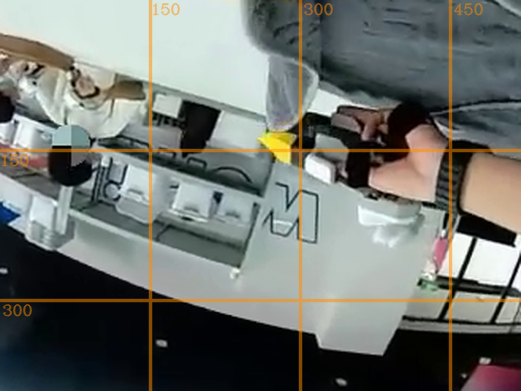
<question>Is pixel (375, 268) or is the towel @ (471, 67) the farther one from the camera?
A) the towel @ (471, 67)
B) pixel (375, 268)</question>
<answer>B)</answer>
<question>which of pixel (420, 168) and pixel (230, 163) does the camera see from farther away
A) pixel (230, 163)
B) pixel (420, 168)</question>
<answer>A)</answer>
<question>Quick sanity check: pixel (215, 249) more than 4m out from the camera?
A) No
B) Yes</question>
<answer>A)</answer>
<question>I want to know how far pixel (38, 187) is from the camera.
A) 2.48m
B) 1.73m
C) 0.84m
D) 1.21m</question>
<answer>A)</answer>
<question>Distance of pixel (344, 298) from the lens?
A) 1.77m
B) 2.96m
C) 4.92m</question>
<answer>B)</answer>
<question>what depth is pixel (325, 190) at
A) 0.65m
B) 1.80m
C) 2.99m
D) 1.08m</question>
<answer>C)</answer>
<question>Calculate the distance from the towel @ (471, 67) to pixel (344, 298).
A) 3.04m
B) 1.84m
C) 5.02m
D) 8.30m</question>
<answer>A)</answer>
